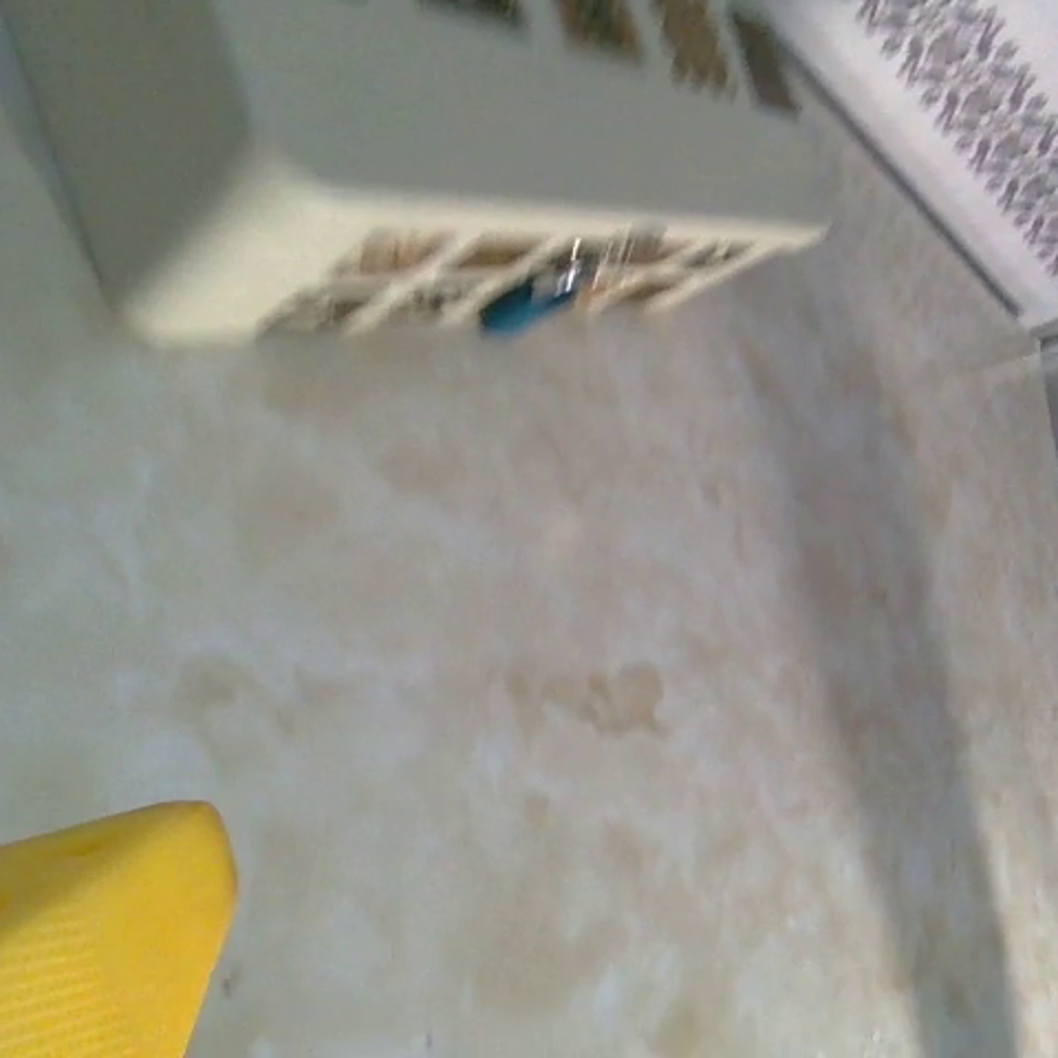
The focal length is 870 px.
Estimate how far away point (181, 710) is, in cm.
20.4
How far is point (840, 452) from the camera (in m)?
0.49
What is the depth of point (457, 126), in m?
0.20
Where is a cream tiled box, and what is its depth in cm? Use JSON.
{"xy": [344, 166], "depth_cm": 17.1}
